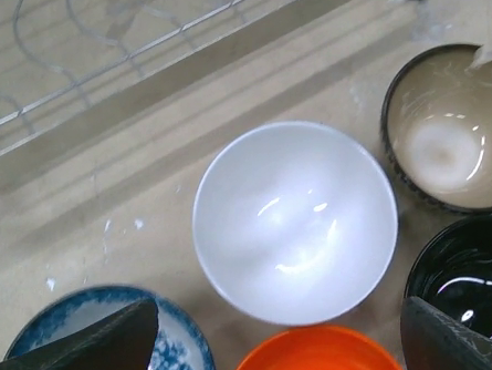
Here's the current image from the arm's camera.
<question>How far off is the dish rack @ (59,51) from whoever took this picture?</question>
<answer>32.5 cm</answer>
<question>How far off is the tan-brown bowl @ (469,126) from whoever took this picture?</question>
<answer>31.7 cm</answer>
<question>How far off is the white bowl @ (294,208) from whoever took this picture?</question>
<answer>30.2 cm</answer>
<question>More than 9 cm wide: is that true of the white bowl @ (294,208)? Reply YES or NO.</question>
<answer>YES</answer>
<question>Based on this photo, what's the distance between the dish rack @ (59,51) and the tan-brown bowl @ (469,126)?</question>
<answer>31.6 cm</answer>
